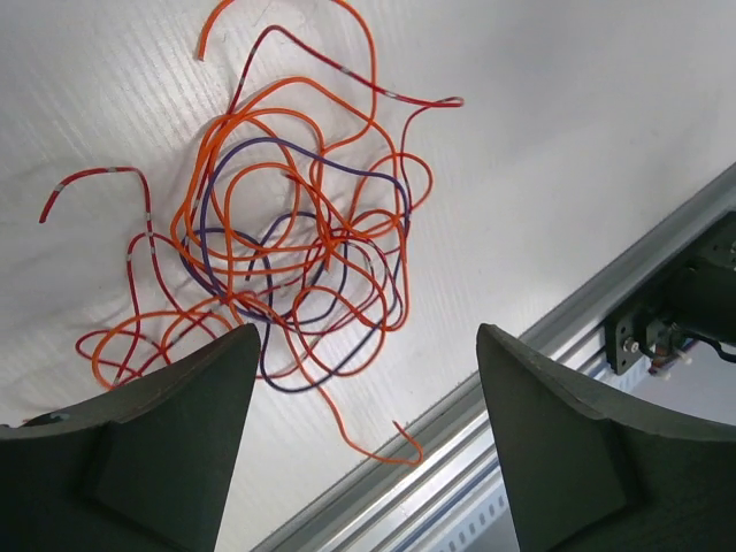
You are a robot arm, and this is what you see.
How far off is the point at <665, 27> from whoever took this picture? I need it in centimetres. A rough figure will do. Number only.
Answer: 29
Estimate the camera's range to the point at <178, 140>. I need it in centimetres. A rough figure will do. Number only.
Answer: 17
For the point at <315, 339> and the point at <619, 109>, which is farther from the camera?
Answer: point at <619, 109>
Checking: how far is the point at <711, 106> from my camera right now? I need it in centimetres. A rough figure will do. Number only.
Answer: 35
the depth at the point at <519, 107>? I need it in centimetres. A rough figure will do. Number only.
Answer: 25
